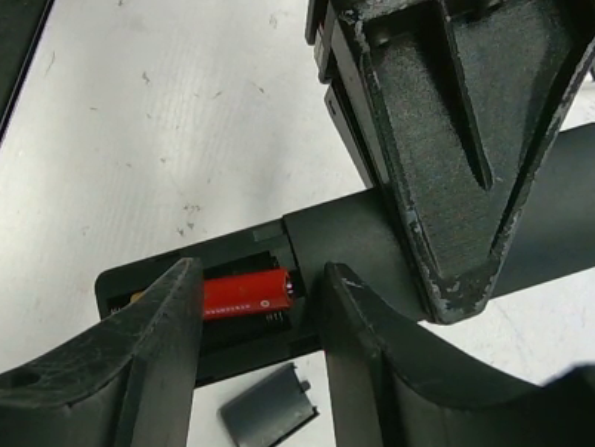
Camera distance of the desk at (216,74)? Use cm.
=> 38.5 cm
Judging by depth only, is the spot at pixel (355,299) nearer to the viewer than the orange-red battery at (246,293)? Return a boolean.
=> True
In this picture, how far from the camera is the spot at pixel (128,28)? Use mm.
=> 362 mm
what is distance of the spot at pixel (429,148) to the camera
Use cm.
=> 14.8 cm
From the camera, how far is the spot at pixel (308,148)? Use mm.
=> 408 mm
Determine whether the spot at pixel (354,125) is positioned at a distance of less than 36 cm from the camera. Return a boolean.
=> True
